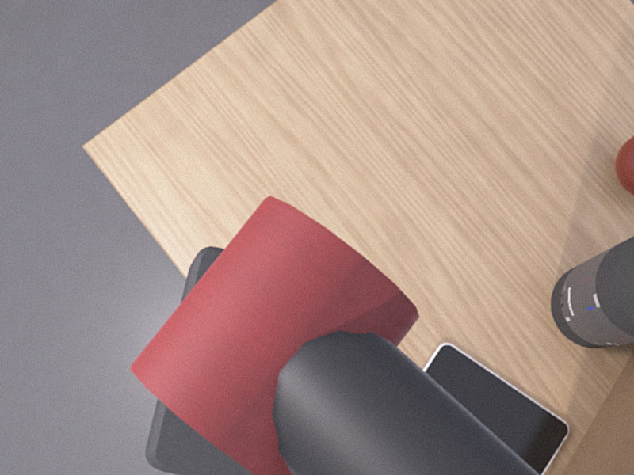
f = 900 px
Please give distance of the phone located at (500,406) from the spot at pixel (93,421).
85.8cm
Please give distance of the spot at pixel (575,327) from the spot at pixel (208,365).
63.5cm
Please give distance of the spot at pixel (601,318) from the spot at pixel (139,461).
96.7cm
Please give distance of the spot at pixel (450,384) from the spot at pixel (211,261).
50.5cm
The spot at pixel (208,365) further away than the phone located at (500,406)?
no
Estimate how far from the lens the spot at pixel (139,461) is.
152.1cm
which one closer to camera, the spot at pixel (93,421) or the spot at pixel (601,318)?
the spot at pixel (601,318)
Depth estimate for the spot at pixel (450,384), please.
90.8cm
